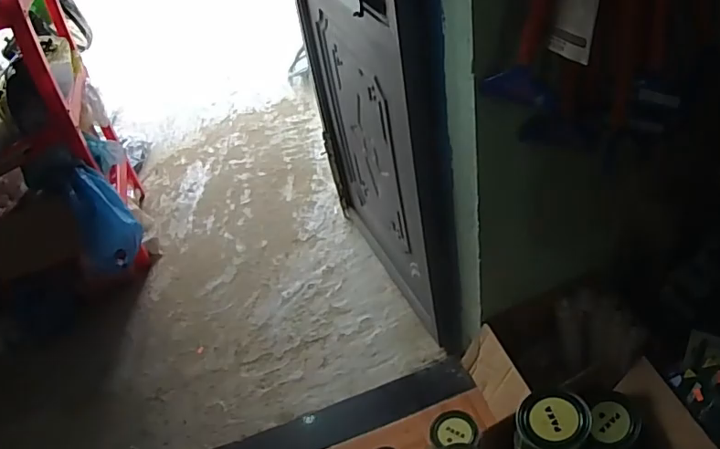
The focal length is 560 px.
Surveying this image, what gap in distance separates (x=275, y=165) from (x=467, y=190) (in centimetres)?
121.3

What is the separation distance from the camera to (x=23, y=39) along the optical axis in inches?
44.60

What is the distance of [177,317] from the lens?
153.5 cm

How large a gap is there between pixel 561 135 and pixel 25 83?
1.211 m

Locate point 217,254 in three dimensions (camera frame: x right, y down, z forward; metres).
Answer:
(-0.436, 0.089, 1.671)

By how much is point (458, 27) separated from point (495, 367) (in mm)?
647

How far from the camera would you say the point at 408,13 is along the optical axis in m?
0.721

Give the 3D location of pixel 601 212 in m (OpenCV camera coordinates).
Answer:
(0.427, -0.023, 0.933)

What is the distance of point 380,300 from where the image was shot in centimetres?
147.6

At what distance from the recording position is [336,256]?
161.2 centimetres

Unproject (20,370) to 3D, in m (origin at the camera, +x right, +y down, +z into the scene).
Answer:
(-1.088, 0.444, 1.494)

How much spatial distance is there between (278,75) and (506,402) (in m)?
1.847

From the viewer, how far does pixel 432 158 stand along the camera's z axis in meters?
0.896

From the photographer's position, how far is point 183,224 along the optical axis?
1789 mm

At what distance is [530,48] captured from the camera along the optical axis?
61.2cm

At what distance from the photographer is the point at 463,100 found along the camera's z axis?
28.51 inches

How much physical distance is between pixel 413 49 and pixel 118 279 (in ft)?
3.952
